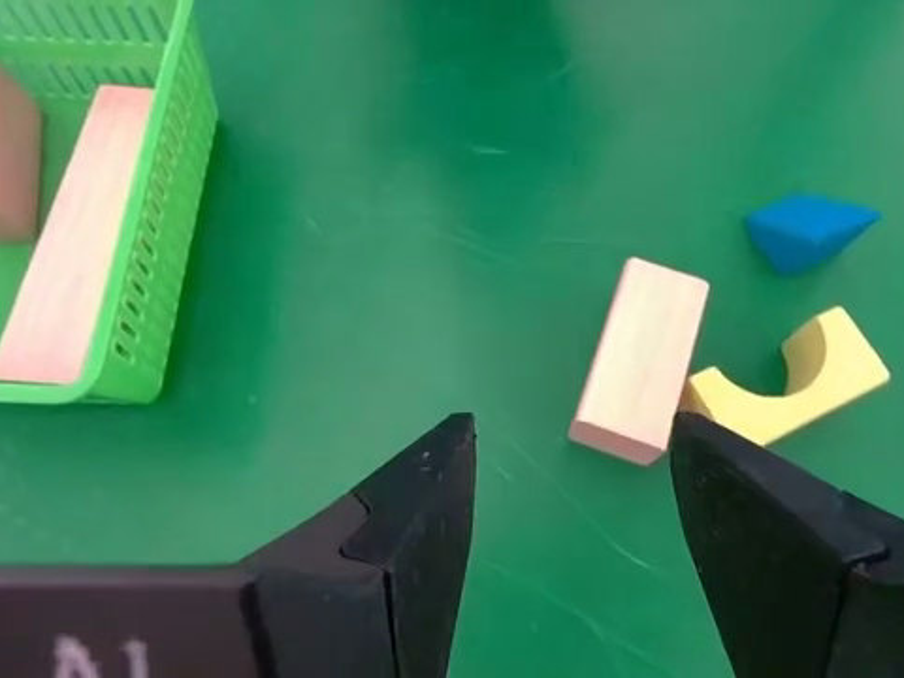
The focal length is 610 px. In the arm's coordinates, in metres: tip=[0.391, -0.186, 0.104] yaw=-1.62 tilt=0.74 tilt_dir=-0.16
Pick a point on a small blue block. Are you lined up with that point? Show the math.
Small blue block: at (801, 228)
Where the gripper would land if lowered vertically: (514, 518)
Gap right in the picture ≈ 0.105 m
Gap up in the picture ≈ 0.102 m
Picture right, in the arm's axes = (cos(yaw), sin(yaw)) = (cos(-1.62), sin(-1.62)) = (-0.049, -0.999)
Picture up, in the arm's axes = (-sin(yaw), cos(yaw)) = (0.999, -0.049)
Move = gap right × picture right + gap up × picture up = 0.105 × (-0.049, -0.999) + 0.102 × (0.999, -0.049) = (0.097, -0.110) m
New position = tip + move = (0.391, -0.186) + (0.097, -0.110) = (0.488, -0.296) m
Distance to move = √(0.097² + (-0.110)²) = 0.147 m
Lined up (within 0.02 m)? 0.147 ≥ 0.02, so no
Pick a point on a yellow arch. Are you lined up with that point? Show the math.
Yellow arch: at (835, 364)
Where the gripper would land if lowered vertically: (514, 518)
Gap right in the picture ≈ 0.101 m
Gap up in the picture ≈ 0.045 m
Picture right, in the arm's axes = (cos(yaw), sin(yaw)) = (cos(-1.62), sin(-1.62)) = (-0.049, -0.999)
Picture up, in the arm's axes = (-sin(yaw), cos(yaw)) = (0.999, -0.049)
Move = gap right × picture right + gap up × picture up = 0.101 × (-0.049, -0.999) + 0.045 × (0.999, -0.049) = (0.040, -0.103) m
New position = tip + move = (0.391, -0.186) + (0.040, -0.103) = (0.431, -0.289) m
Distance to move = √(0.040² + (-0.103)²) = 0.110 m
Lined up (within 0.02 m)? 0.110 ≥ 0.02, so no
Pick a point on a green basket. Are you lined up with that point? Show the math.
Green basket: at (72, 46)
Where the gripper would land if lowered vertically: (514, 518)
Gap right in the picture ≈ -0.171 m
Gap up in the picture ≈ 0.165 m
Picture right, in the arm's axes = (cos(yaw), sin(yaw)) = (cos(-1.62), sin(-1.62)) = (-0.049, -0.999)
Picture up, in the arm's axes = (-sin(yaw), cos(yaw)) = (0.999, -0.049)
Move = gap right × picture right + gap up × picture up = -0.171 × (-0.049, -0.999) + 0.165 × (0.999, -0.049) = (0.173, 0.163) m
New position = tip + move = (0.391, -0.186) + (0.173, 0.163) = (0.564, -0.023) m
Distance to move = √(0.173² + 0.163²) = 0.238 m
Lined up (within 0.02 m)? 0.238 ≥ 0.02, so no
